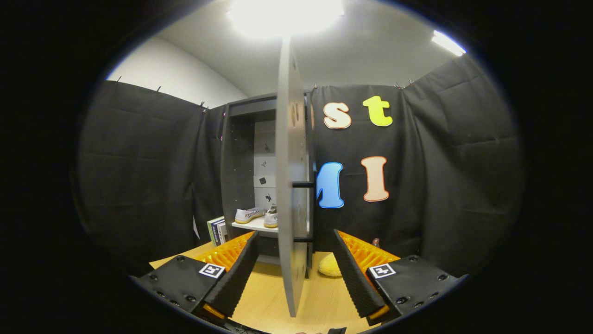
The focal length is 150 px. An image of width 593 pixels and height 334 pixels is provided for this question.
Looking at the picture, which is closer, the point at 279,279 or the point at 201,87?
the point at 279,279

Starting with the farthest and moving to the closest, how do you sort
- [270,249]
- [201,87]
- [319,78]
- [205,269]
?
[319,78], [201,87], [270,249], [205,269]

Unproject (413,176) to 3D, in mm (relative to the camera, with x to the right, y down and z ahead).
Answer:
(701, 27, 753)

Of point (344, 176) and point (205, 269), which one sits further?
point (344, 176)

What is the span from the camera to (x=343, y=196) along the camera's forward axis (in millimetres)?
869

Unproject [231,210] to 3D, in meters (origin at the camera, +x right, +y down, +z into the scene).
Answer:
(-0.311, 0.193, 0.617)

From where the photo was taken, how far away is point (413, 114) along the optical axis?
760mm

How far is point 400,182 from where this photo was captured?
78.6cm

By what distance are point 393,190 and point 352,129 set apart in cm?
50.9

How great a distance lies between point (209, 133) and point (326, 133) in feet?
3.517

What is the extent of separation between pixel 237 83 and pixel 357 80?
2.628 metres

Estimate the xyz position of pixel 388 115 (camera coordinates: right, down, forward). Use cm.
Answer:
(60.4, -45.2, 83.9)

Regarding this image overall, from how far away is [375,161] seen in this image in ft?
2.767

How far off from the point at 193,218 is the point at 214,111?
117.0 cm

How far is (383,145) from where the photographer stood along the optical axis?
838 millimetres

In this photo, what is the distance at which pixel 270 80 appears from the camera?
8.687 feet

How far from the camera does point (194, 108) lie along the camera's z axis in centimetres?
114.4

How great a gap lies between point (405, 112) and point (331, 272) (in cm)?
119.0

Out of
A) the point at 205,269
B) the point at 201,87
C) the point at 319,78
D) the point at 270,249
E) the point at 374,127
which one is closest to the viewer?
the point at 205,269

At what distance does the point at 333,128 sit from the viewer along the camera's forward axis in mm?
912

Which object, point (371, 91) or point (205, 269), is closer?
point (205, 269)

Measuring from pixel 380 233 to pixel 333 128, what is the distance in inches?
32.52

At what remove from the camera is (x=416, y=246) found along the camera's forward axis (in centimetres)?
66.5
